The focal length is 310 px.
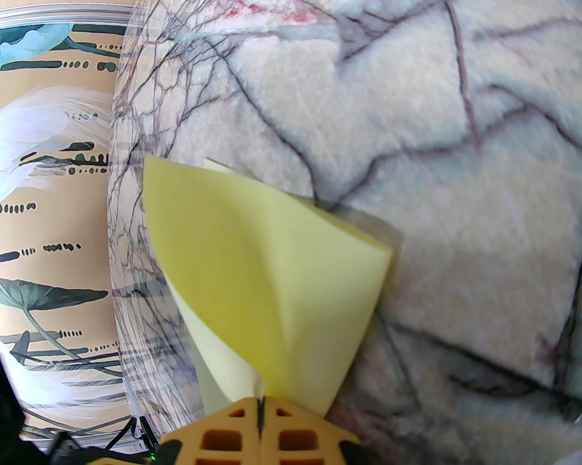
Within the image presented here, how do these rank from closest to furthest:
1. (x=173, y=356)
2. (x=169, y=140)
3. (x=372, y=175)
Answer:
1. (x=372, y=175)
2. (x=169, y=140)
3. (x=173, y=356)

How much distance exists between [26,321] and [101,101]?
470 mm

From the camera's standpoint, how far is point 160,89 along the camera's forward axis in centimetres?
19.4

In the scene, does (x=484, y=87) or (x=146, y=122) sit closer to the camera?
(x=484, y=87)

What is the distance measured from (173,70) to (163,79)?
0.02 metres

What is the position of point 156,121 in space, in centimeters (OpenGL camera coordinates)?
(-7.8, 8.3, -20.0)

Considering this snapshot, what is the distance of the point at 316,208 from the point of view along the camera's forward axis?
0.255ft

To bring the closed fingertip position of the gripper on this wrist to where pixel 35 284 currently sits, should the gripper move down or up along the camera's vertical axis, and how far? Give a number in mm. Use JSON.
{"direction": "down", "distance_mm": 49}

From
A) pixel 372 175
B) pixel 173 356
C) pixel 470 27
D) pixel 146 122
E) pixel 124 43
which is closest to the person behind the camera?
pixel 470 27

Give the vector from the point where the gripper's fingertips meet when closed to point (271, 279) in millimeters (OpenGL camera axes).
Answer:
(0, 36, -1)

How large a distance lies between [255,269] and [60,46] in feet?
2.05

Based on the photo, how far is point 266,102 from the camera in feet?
0.30

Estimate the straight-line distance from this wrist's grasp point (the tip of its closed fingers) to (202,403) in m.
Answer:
0.10

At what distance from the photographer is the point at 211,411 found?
14.9cm

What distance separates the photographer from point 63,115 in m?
0.44

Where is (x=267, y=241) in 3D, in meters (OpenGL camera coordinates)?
(0.001, -0.002, -0.092)

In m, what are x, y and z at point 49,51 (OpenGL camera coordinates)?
(-0.418, 0.360, -0.385)

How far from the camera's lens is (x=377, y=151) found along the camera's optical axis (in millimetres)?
61

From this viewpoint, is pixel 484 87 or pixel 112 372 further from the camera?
pixel 112 372

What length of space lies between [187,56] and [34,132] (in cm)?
47.4

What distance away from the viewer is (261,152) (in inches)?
3.79

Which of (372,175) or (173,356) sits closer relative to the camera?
(372,175)

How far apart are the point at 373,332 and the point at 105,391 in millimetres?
745

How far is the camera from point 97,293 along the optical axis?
0.55 m

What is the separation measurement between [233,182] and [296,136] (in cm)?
3.3

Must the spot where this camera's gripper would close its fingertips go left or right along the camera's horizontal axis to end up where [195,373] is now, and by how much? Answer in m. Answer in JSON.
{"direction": "left", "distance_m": 0.042}

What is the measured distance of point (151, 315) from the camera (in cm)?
24.0
